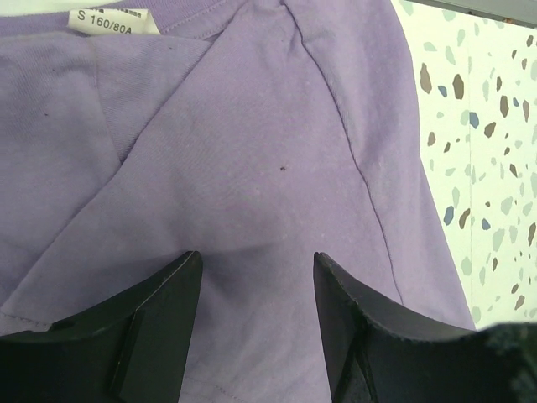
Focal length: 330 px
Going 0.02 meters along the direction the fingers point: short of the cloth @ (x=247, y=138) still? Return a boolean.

true

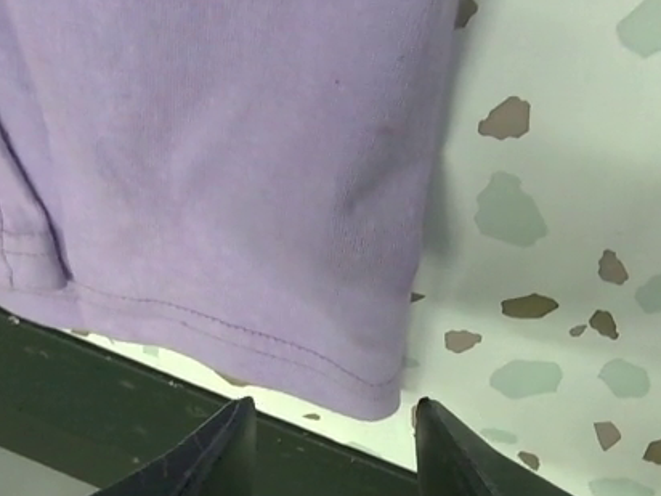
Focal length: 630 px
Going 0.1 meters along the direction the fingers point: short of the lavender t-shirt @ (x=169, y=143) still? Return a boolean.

false

